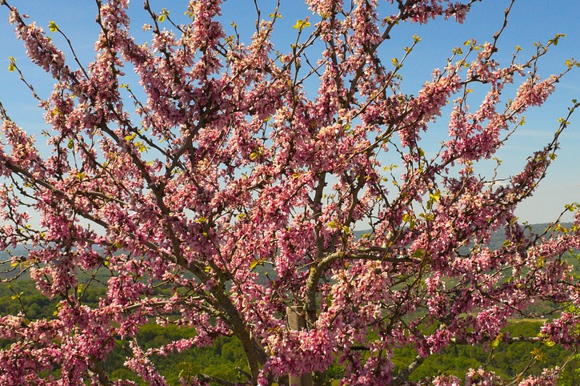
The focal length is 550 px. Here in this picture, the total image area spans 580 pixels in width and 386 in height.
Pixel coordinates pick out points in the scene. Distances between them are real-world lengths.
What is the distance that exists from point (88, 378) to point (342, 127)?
331 centimetres

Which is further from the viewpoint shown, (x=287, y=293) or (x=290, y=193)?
(x=287, y=293)

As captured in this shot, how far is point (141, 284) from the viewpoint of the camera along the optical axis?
5562 millimetres

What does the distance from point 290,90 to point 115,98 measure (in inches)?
60.8

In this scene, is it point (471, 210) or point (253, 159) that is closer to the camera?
point (471, 210)

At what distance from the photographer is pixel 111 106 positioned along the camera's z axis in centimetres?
474

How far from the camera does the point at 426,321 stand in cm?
486

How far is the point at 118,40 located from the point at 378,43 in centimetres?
257

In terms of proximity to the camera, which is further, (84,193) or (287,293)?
(287,293)

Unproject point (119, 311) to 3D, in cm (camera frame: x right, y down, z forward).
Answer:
(-151, 106, 494)

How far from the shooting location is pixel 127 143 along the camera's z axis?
178 inches

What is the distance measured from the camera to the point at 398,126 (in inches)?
196

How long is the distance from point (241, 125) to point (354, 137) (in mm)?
1363

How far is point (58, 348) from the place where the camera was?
16.0ft

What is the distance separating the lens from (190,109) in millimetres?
4977

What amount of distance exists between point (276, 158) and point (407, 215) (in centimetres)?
148

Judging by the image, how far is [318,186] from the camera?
18.1 ft

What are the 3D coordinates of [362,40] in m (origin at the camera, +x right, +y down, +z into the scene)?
(0.76, -1.59, 5.68)

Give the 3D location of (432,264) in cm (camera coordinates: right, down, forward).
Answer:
(118, 59, 442)

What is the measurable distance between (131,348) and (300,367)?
8.38 ft

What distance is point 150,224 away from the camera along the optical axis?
177 inches
